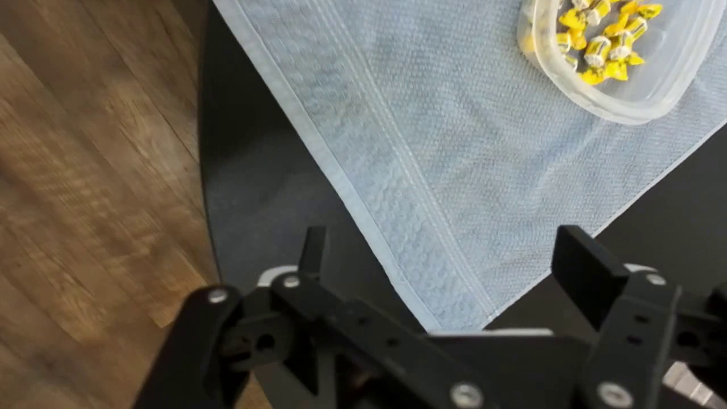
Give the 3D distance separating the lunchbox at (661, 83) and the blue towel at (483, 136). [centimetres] ~16.0 centimetres
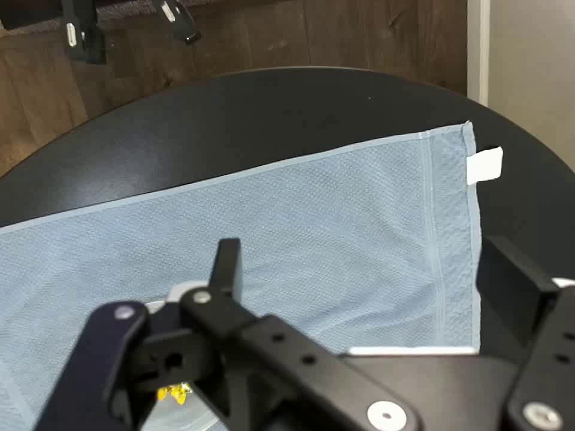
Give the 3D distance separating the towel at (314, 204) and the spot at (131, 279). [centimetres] ~22.7 centimetres
